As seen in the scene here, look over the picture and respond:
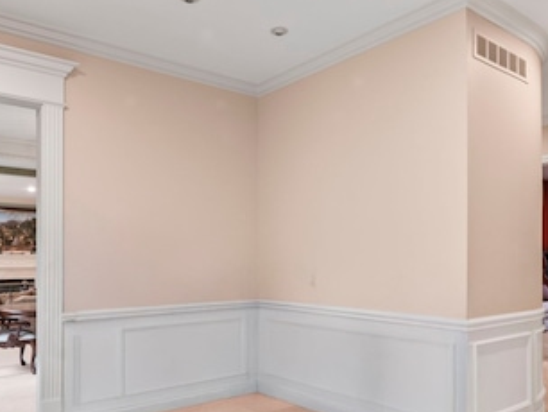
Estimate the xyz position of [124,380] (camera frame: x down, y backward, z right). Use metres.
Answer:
(1.33, -3.94, -1.13)

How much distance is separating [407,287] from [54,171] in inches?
100

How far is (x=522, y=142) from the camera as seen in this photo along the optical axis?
3.84 meters

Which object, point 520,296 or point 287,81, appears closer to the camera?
point 520,296

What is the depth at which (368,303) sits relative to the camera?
386 centimetres

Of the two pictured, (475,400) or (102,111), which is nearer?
(475,400)

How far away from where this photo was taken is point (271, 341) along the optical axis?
4.66 metres

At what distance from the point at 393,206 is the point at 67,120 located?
7.78 feet

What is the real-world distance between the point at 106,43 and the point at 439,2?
232 cm

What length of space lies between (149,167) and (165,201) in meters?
0.30

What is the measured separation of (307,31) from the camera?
3.89 m

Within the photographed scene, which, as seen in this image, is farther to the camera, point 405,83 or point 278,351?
point 278,351

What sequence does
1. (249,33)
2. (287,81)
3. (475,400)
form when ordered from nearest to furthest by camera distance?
(475,400) → (249,33) → (287,81)

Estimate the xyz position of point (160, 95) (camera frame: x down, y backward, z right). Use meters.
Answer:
(-0.87, -4.36, -0.92)

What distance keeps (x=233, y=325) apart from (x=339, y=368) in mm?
1077

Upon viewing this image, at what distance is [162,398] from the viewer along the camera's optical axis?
4111 millimetres

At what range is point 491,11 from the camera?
3.54 meters

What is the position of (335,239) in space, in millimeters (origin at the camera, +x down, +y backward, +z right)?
(267, -4151, 472)

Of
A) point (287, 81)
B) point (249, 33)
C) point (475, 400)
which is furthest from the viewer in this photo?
point (287, 81)

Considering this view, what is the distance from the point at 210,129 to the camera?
467 cm

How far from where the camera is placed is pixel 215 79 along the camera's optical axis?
15.4ft

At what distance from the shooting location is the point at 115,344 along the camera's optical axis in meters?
3.92

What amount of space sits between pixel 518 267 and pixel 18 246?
405 inches
